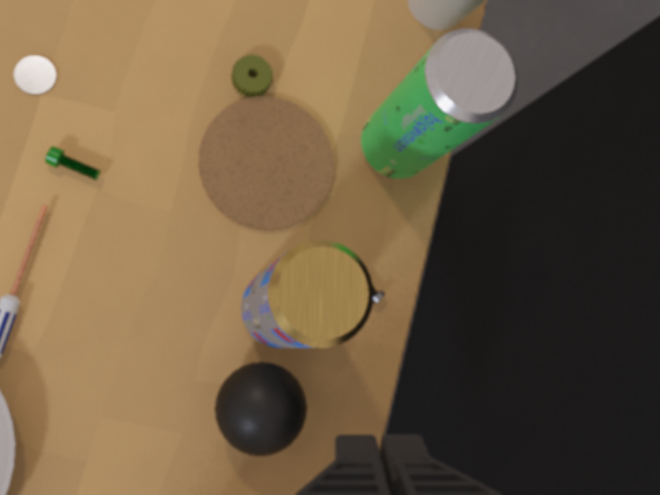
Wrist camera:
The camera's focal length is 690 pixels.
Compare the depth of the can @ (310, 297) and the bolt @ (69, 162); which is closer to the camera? The can.
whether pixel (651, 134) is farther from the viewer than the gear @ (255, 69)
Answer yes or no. Yes.
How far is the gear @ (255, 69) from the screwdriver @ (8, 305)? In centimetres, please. ~22.2 cm.
